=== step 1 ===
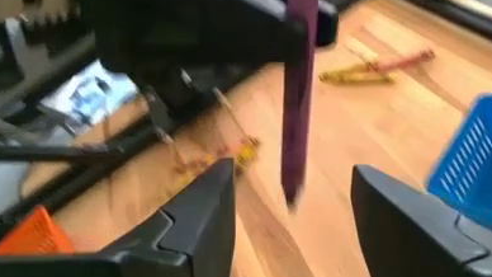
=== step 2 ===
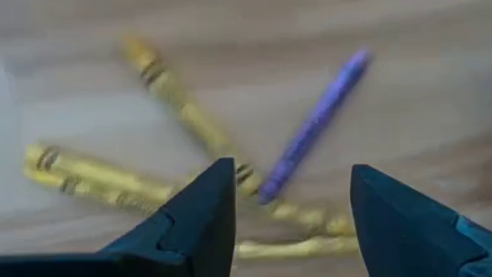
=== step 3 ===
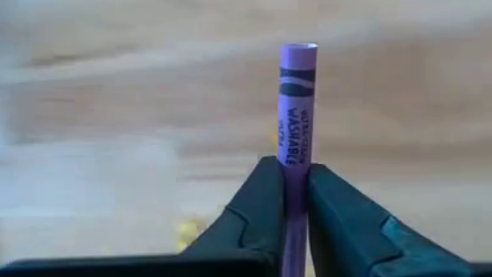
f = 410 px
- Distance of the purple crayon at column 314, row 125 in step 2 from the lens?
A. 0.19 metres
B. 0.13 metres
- A
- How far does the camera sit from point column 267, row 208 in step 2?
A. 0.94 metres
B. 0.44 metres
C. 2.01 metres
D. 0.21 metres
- D
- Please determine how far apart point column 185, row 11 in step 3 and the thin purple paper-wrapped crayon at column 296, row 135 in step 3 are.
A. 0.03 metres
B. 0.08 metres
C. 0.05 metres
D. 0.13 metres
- D
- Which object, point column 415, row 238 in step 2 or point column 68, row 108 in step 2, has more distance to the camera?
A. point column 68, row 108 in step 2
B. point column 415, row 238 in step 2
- A
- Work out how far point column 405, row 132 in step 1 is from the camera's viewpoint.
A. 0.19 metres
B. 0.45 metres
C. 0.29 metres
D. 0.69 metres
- B
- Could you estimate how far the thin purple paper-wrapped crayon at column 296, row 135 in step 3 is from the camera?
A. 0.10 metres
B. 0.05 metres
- A
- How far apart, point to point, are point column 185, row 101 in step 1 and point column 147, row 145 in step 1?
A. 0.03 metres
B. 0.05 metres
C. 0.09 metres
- C
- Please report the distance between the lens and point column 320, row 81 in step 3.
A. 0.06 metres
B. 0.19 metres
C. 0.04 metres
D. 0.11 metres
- B
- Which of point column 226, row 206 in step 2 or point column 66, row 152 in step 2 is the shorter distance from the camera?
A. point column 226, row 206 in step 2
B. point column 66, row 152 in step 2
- A
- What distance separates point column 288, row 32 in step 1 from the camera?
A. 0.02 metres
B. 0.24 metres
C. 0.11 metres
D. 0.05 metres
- C
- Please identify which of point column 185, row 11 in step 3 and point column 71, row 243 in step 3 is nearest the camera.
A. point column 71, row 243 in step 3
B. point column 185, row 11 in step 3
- B
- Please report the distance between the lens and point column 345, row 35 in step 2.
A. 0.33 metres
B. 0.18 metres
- B
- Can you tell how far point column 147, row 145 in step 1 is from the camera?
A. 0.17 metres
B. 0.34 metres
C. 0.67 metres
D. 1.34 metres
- C
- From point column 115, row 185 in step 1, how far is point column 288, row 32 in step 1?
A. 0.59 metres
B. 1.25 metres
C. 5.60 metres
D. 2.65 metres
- A
